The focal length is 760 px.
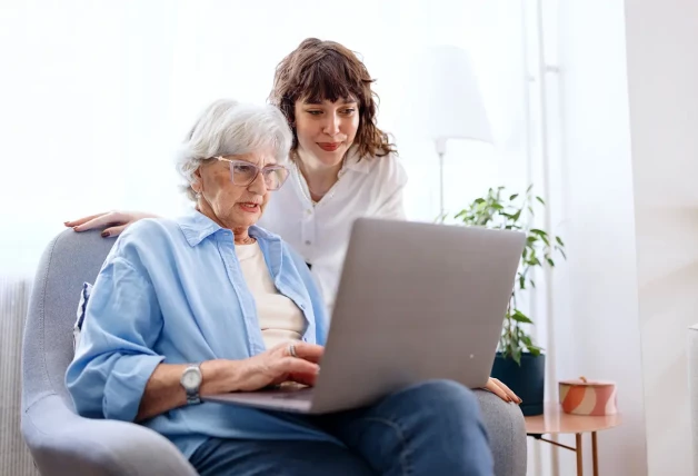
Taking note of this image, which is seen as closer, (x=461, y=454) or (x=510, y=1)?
(x=461, y=454)

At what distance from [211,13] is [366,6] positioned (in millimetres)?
549

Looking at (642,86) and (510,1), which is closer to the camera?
(642,86)

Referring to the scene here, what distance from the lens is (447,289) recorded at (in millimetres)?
1028

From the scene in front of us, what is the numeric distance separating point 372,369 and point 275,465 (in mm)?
221

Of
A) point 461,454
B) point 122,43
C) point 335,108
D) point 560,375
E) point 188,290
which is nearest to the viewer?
point 461,454

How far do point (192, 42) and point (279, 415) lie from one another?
131 centimetres

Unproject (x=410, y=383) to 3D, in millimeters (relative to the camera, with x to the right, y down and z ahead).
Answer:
(87, 203, 1067)

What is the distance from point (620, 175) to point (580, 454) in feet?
2.59

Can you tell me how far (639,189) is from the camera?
212 cm

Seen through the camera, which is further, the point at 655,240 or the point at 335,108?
the point at 655,240

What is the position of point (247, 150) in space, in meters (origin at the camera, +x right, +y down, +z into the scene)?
(-0.19, -0.16, 1.42)

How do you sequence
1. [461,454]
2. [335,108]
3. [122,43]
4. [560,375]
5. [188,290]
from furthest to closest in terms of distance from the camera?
[560,375]
[122,43]
[335,108]
[188,290]
[461,454]

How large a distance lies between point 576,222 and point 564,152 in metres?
0.24

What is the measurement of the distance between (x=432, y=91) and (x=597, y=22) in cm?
55

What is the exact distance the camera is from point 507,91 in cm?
261

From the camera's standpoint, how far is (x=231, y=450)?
1127mm

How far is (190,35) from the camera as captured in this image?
2.14 m

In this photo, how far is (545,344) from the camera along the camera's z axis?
8.14 feet

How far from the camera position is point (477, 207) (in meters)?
2.26

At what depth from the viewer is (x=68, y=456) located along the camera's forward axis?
3.36 ft

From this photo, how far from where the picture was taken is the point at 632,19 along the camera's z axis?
2176 millimetres

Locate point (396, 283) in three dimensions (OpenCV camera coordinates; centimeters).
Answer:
(6, 6, 97)
